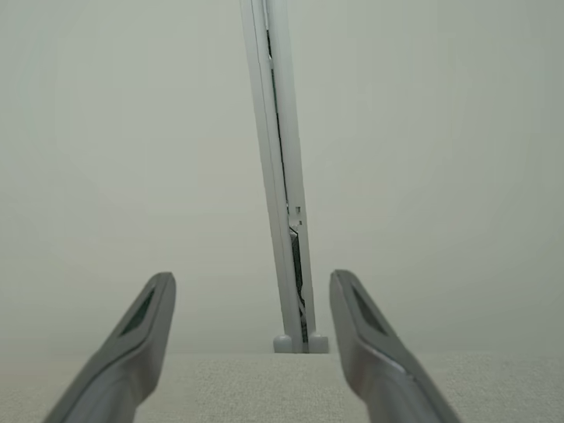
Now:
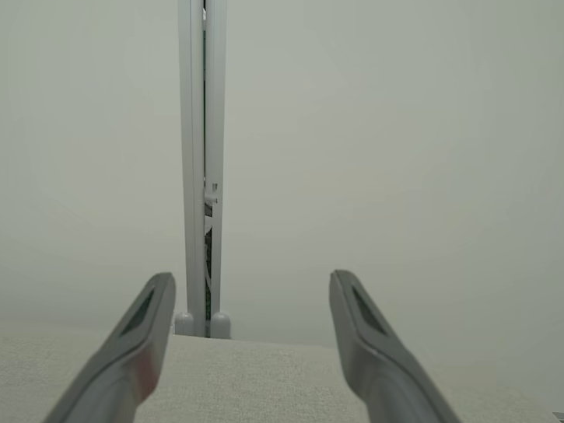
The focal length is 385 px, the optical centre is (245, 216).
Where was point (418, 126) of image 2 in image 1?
[499, 121]
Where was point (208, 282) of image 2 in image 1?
[301, 304]
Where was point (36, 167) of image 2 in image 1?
[135, 214]
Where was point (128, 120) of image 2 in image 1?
[212, 160]
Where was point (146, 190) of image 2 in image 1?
[234, 223]
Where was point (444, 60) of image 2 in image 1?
[516, 52]
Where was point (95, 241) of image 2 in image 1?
[192, 276]
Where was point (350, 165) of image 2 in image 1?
[432, 171]
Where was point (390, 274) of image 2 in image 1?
[494, 277]
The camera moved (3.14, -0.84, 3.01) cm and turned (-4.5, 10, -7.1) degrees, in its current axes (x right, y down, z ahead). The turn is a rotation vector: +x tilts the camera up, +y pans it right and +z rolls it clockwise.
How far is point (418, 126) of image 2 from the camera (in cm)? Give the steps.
Match in image 1: (499, 121)
Lens distortion: small
Corrected for the turn = (499, 121) rotated by (4.5, -10, 7.1) degrees = (426, 125)
Disparity in x = 426 - 418 = 8 px, too small to triangulate
Depth ≈ 62.4 cm
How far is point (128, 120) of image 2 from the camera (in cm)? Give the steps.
Match in image 1: (212, 160)
Lens distortion: small
Corrected for the turn = (212, 160) rotated by (4.5, -10, 7.1) degrees = (151, 118)
Disparity in x = 151 - 128 = 23 px
Pixels from centre = 151 - 245 = -94 px
Depth = (focal length * move right - pixels from centre * move ahead) / disparity = (385 * 3.14 - (-94) * 3.01) / 23 = (1208.9 - (-282.94)) / 23 = 1491.84 / 23 = 64.9 cm
